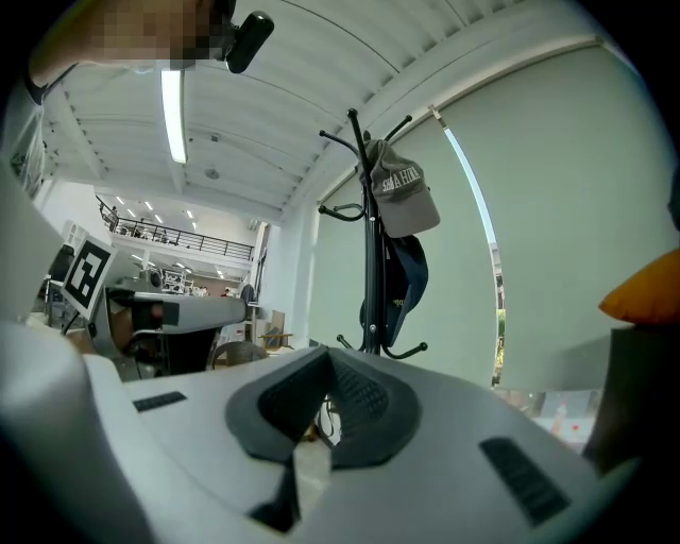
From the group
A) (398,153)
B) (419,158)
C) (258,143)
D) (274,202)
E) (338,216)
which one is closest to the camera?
(338,216)

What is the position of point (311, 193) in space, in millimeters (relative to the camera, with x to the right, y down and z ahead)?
(-347, -1104, 2140)

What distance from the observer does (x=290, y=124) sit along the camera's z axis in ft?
4.308

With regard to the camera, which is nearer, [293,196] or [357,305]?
[357,305]

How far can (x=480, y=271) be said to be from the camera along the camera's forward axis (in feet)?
2.015

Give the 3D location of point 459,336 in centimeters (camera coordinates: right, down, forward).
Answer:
(60.5, 31.8, 64.5)

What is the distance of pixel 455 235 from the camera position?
73.7cm

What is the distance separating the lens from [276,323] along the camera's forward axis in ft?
7.021

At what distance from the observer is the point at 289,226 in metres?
2.549

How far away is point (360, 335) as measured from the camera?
118.5cm

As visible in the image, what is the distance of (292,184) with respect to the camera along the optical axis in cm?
224.8

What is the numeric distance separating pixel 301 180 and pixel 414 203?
234.2cm

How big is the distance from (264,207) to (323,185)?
1.418 meters

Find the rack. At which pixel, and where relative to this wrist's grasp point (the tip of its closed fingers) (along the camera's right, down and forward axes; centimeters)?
(370, 277), offset (8.2, -3.9, 24.1)

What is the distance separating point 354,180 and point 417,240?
1.560 m

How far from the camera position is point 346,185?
5.605ft

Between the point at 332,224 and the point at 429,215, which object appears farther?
the point at 332,224

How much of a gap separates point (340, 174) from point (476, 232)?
1539 mm
